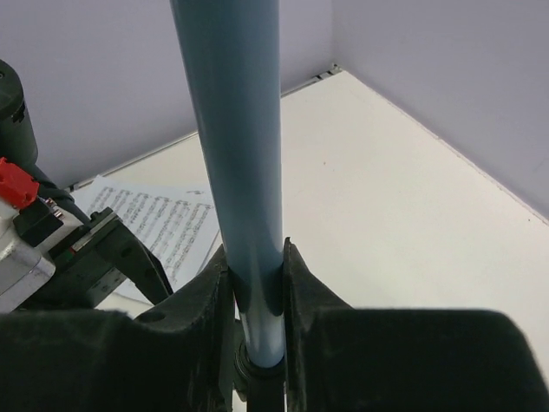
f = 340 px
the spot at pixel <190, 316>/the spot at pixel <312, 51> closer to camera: The spot at pixel <190, 316>.
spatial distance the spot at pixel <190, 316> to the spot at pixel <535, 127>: 55.7cm.
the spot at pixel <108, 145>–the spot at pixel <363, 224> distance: 54.6cm.
